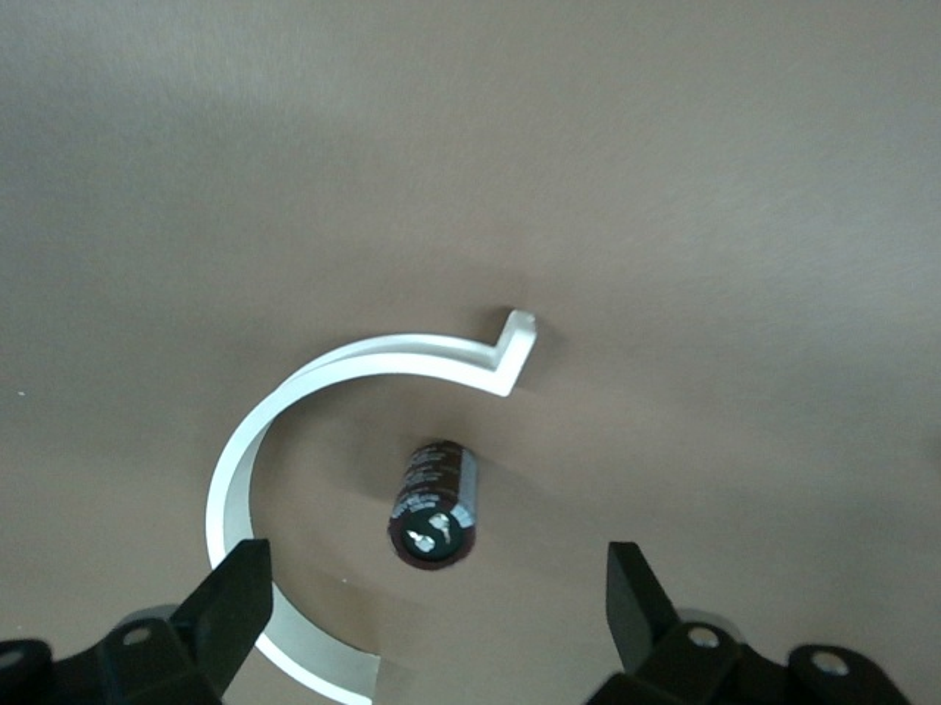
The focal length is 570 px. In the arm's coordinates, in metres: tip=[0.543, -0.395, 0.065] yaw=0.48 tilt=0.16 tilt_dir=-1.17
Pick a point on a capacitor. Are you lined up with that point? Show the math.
Capacitor: at (434, 505)
Where the gripper would land: (444, 531)
Offset right in the image ≈ -0.003 m
Offset up in the image ≈ 0.009 m
Image right, in the arm's axes = (cos(yaw), sin(yaw)) = (cos(0.48), sin(0.48)) = (0.887, 0.462)
Image up, in the arm's axes = (-sin(yaw), cos(yaw)) = (-0.462, 0.887)
Move = offset right × image right + offset up × image up = -0.003 × (0.887, 0.462) + 0.009 × (-0.462, 0.887) = (-0.007, 0.007) m
New position = tip + move = (0.543, -0.395) + (-0.007, 0.007) = (0.536, -0.388) m
Length of the move = √((-0.007)² + 0.007²) = 0.010 m
Lined up (within 0.02 m)? 0.010 < 0.02, so yes
